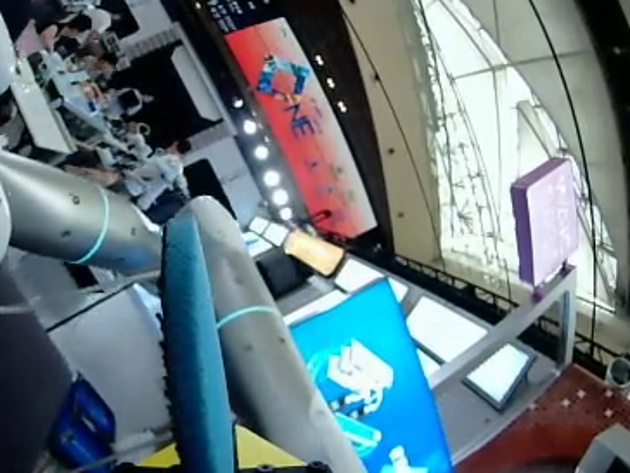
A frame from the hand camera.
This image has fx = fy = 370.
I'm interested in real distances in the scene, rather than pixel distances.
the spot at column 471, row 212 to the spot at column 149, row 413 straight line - 534 cm
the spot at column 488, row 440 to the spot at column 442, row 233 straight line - 439 cm
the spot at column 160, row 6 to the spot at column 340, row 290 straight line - 636 cm
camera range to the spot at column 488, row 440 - 199 cm
